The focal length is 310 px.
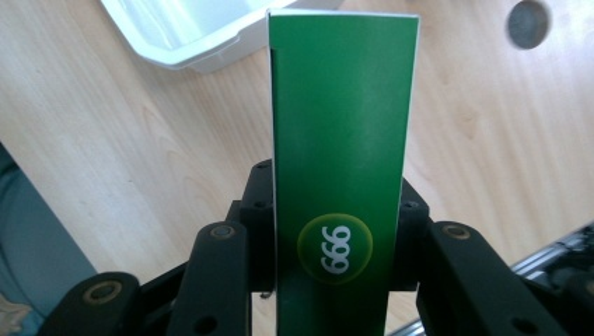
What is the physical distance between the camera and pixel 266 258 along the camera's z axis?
0.269 ft

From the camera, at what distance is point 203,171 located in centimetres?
30.2

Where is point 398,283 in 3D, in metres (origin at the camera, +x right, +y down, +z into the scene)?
(0.028, 0.031, 0.082)

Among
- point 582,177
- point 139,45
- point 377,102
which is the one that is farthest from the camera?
point 582,177

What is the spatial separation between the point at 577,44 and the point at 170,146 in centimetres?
44.2

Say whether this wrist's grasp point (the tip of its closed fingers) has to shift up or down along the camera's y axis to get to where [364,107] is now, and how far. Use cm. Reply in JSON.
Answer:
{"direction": "up", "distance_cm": 1.9}

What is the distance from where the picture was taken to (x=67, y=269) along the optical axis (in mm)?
373

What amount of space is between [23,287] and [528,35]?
0.651 metres

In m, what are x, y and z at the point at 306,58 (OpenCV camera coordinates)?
(0.002, -0.022, 0.061)

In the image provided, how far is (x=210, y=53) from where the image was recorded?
170 millimetres

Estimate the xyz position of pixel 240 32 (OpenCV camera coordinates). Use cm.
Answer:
(-3.1, -7.5, 16.9)

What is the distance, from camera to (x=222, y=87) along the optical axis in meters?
0.290

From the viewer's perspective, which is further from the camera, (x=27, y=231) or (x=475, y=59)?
(x=27, y=231)

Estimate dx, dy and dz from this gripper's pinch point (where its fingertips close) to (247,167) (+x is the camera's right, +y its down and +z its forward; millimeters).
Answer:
(-58, -7, 194)

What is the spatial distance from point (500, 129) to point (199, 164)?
0.325m

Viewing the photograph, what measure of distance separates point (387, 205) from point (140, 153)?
280mm

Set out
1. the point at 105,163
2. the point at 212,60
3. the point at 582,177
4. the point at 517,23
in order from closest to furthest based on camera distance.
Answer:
the point at 212,60 → the point at 105,163 → the point at 517,23 → the point at 582,177

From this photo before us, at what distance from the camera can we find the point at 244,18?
0.165 meters

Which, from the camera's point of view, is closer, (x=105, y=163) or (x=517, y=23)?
(x=105, y=163)

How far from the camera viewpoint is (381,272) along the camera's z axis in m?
0.075

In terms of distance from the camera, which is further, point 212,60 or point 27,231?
point 27,231

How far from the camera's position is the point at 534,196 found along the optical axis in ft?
1.160

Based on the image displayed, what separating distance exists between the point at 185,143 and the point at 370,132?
0.857 feet

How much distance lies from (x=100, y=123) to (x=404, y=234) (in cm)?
29.9

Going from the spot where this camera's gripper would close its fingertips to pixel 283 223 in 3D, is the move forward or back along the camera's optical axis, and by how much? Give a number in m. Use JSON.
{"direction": "back", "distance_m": 0.041}

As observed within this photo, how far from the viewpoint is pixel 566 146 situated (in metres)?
0.347

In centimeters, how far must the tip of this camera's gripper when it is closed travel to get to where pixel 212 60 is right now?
19.1
